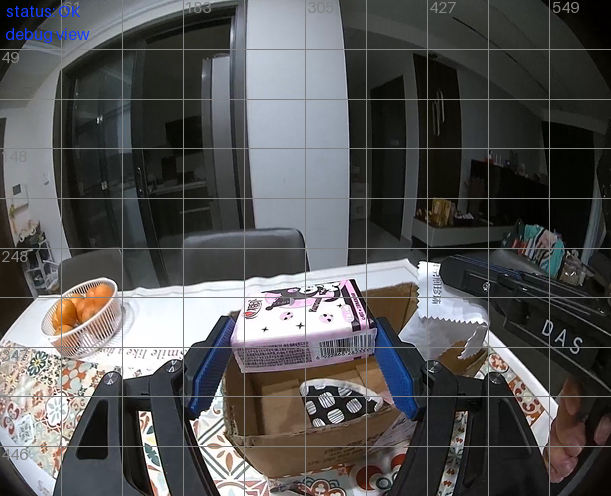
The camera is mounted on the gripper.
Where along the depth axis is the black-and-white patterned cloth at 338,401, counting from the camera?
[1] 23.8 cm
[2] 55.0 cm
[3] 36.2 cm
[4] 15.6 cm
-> [1] 23.8 cm
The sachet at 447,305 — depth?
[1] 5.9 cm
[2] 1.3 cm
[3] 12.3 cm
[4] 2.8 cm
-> [3] 12.3 cm
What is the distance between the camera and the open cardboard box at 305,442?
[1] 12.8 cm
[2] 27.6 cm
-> [1] 12.8 cm
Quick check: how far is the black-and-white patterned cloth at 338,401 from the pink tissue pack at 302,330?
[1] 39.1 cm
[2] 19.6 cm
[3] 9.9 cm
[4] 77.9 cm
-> [2] 19.6 cm
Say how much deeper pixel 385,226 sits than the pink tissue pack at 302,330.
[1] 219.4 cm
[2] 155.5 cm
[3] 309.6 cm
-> [3] 309.6 cm
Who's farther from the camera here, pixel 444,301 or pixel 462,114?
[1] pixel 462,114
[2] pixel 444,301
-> [1] pixel 462,114
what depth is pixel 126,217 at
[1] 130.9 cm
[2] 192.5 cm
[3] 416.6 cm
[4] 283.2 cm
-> [1] 130.9 cm
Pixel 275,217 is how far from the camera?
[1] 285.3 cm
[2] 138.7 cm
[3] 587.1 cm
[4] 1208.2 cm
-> [2] 138.7 cm
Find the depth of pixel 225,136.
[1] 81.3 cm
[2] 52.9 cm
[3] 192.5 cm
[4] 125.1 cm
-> [4] 125.1 cm
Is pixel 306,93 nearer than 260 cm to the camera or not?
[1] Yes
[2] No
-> [1] Yes
